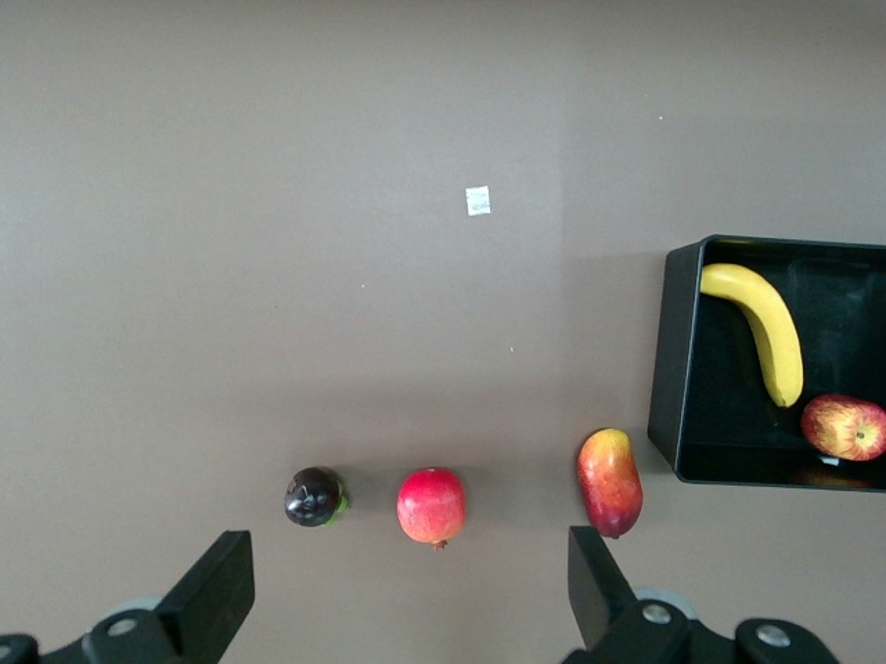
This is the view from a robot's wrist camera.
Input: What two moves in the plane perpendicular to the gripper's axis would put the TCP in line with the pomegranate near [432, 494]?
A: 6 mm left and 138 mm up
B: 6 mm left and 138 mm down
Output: B
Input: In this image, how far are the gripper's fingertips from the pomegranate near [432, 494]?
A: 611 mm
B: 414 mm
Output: B
